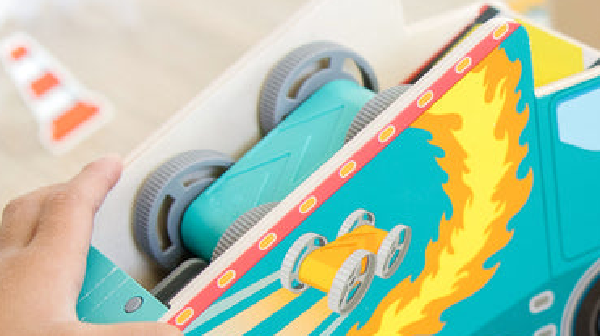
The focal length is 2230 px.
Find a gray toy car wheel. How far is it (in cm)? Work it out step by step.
Pixel: (308, 78)
Edges: (259, 104), (358, 54)
Span in the image = √((358 − 259)² + (104 − 54)²) = 111 px
True span ≈ 3.8 cm
Distance from the camera = focal length × true span ÷ span in the image = 2230 × 3.8 ÷ 111 = 76.3 cm
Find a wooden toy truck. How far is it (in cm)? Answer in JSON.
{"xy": [346, 286], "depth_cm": 70.0}
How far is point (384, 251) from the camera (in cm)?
70.5
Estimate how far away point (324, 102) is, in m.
0.76
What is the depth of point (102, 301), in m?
0.69
